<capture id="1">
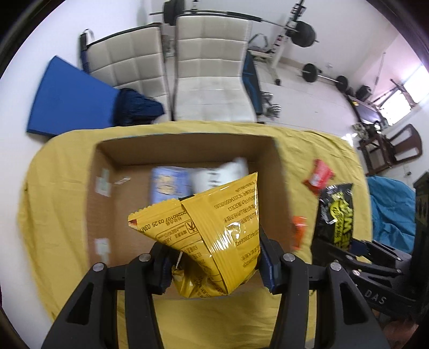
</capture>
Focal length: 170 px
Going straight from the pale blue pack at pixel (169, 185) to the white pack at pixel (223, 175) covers four inches.
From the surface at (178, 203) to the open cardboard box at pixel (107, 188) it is eleven inches.
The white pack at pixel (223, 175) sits twelve inches from the camera.
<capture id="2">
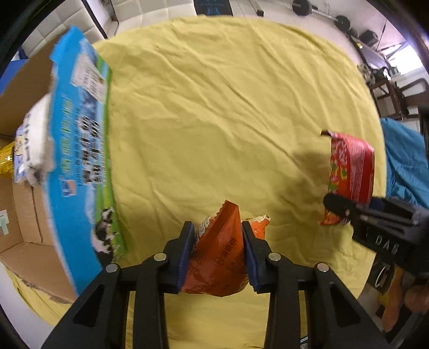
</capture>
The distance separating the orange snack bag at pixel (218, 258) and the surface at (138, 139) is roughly five inches.
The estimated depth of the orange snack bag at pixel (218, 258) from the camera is four inches.
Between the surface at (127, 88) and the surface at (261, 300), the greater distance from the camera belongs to the surface at (261, 300).
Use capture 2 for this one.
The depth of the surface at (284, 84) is six inches.
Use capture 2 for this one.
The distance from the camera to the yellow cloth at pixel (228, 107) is six inches.
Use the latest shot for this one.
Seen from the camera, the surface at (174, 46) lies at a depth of five inches.
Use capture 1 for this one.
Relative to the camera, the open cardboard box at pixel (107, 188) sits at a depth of eleven inches.
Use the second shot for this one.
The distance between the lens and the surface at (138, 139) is six inches.
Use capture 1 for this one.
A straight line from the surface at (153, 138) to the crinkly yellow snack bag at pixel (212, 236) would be nine inches long.
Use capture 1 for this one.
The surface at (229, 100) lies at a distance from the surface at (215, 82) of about seven inches.
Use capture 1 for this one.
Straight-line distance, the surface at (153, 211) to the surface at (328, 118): eighty-four inches.
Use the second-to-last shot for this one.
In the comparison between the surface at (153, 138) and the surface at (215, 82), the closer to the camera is the surface at (153, 138).
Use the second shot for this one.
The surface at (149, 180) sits six inches from the camera.
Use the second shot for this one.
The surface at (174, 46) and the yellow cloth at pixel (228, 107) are four inches apart.
